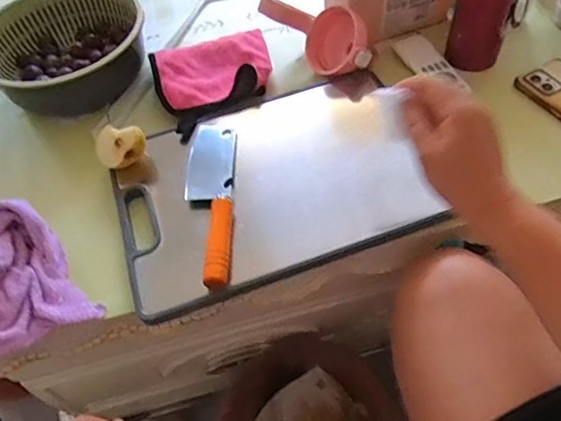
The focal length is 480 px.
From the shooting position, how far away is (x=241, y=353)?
697 mm

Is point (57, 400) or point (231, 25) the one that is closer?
point (57, 400)

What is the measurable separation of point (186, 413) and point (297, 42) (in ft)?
2.049

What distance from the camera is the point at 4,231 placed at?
19.95 inches

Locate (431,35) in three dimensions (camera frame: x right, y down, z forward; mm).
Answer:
(219, -253, 694)

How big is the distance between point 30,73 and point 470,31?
59.7 cm

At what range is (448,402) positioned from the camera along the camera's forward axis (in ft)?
1.436

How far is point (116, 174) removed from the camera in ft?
1.853

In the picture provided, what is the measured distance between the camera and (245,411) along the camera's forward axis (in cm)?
69.5

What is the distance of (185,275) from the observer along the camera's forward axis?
1.598ft

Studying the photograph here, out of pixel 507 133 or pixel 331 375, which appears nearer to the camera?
pixel 507 133

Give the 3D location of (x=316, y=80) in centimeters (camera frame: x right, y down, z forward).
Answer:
(4.8, -17.3, 63.9)

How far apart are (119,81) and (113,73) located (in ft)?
0.045

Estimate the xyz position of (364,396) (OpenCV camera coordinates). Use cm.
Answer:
(12.3, 27.3, 70.2)

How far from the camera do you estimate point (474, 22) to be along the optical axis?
0.586 meters

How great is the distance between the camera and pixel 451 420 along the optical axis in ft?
1.419

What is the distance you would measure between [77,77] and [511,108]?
0.555 meters

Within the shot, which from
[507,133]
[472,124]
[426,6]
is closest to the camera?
[472,124]

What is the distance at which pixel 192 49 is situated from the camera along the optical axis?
660 millimetres

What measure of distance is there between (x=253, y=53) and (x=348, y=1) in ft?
0.467

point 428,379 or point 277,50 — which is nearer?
point 428,379

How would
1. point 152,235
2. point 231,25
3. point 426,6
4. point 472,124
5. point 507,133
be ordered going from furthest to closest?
point 231,25, point 426,6, point 507,133, point 152,235, point 472,124

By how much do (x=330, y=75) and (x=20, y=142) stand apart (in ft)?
1.380
